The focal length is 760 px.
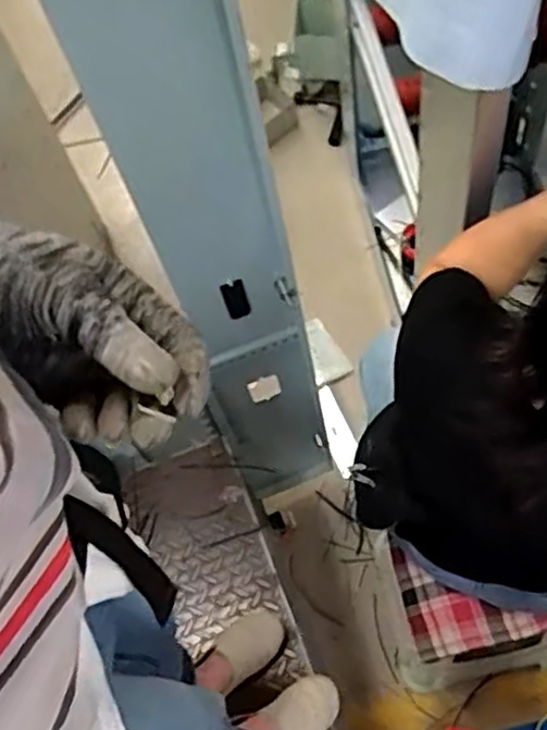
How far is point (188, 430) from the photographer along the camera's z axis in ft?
4.677

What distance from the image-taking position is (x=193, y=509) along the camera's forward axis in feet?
4.411

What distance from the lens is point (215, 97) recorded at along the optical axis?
2.880 ft

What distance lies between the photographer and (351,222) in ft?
6.788

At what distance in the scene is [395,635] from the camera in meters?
1.622

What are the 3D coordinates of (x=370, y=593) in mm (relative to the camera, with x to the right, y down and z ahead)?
(228, 535, 1689)

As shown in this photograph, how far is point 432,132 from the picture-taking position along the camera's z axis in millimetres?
1232

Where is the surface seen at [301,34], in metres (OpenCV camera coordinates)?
(0.092, -0.831, 2.118)

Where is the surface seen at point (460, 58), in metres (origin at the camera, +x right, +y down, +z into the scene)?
(0.198, -0.308, 0.817)

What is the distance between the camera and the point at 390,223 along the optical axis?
198.1 centimetres

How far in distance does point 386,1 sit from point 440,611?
885 mm

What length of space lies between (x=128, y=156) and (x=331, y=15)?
3.910 ft

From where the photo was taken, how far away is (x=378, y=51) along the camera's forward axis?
1475 mm

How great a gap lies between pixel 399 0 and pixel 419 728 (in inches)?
53.58

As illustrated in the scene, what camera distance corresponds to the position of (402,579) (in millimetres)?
1278
